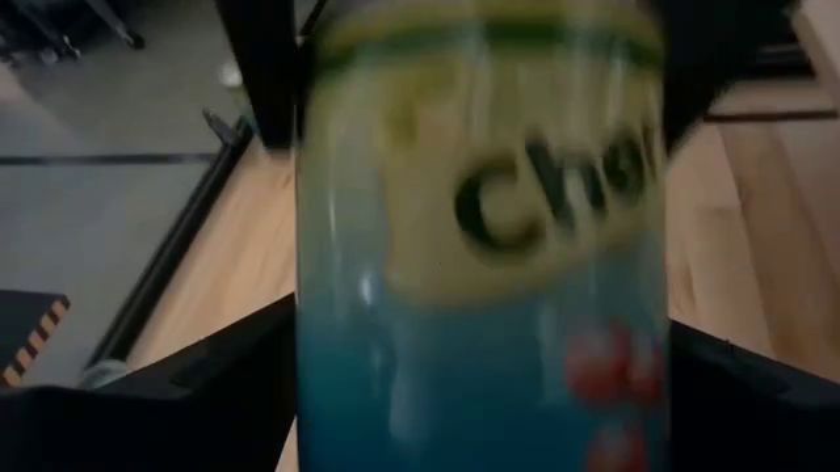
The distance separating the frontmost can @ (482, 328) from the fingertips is 5 centimetres.
